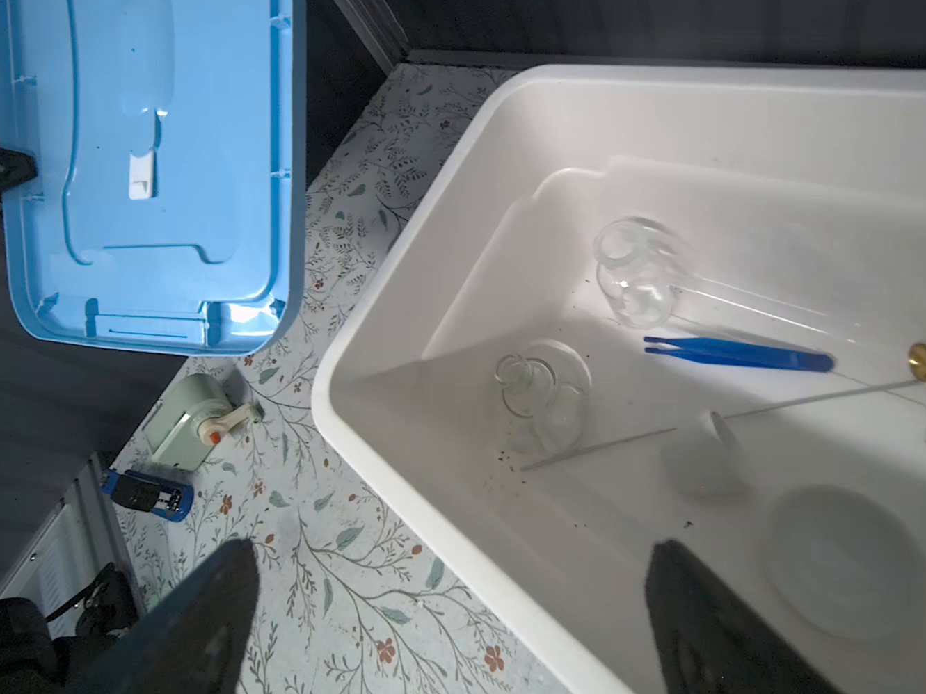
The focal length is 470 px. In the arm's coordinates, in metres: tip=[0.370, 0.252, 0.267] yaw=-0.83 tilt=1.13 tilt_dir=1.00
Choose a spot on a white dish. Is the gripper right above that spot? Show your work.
White dish: pixel (844, 562)
Going straight down, the gripper lands at: (647, 612)
Gap right in the picture ~ 0.105 m
Gap up in the picture ~ 0.017 m
Picture right, in the arm's axes = (cos(yaw), sin(yaw)) = (cos(-0.83), sin(-0.83)) = (0.675, -0.738)
Picture up, in the arm's axes = (-sin(yaw), cos(yaw)) = (0.738, 0.675)
Move = gap right * picture right + gap up * picture up = 0.105 * (0.675, -0.738) + 0.017 * (0.738, 0.675) = (0.083, -0.066) m
Target = tip + move = (0.370, 0.252) + (0.083, -0.066) = (0.453, 0.186) m
Length of the move = sqrt(0.083**2 + (-0.066)**2) = 0.106 m
Lined up (within 0.02 m)? 0.106 >= 0.02, so no
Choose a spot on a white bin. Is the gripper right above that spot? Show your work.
White bin: pixel (388, 472)
Going straight down, the gripper lands at: (647, 612)
Gap right in the picture ~ -0.074 m
Gap up in the picture ~ 0.047 m
Picture right, in the arm's axes = (cos(yaw), sin(yaw)) = (cos(-0.83), sin(-0.83)) = (0.675, -0.738)
Picture up, in the arm's axes = (-sin(yaw), cos(yaw)) = (0.738, 0.675)
Move = gap right * picture right + gap up * picture up = -0.074 * (0.675, -0.738) + 0.047 * (0.738, 0.675) = (-0.015, 0.086) m
Target = tip + move = (0.370, 0.252) + (-0.015, 0.086) = (0.355, 0.338) m
Length of the move = sqrt((-0.015)**2 + 0.086**2) = 0.087 m
Lined up (within 0.02 m)? 0.087 >= 0.02, so no
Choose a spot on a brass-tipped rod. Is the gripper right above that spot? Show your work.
Brass-tipped rod: pixel (750, 409)
Going straight down, the gripper lands at: (647, 612)
Gap right in the picture ~ 0.088 m
Gap up in the picture ~ 0.100 m
Picture right, in the arm's axes = (cos(yaw), sin(yaw)) = (cos(-0.83), sin(-0.83)) = (0.675, -0.738)
Picture up, in the arm's axes = (-sin(yaw), cos(yaw)) = (0.738, 0.675)
Move = gap right * picture right + gap up * picture up = 0.088 * (0.675, -0.738) + 0.100 * (0.738, 0.675) = (0.133, 0.003) m
Target = tip + move = (0.370, 0.252) + (0.133, 0.003) = (0.503, 0.255) m
Length of the move = sqrt(0.133**2 + 0.003**2) = 0.133 m
Lined up (within 0.02 m)? 0.133 >= 0.02, so no
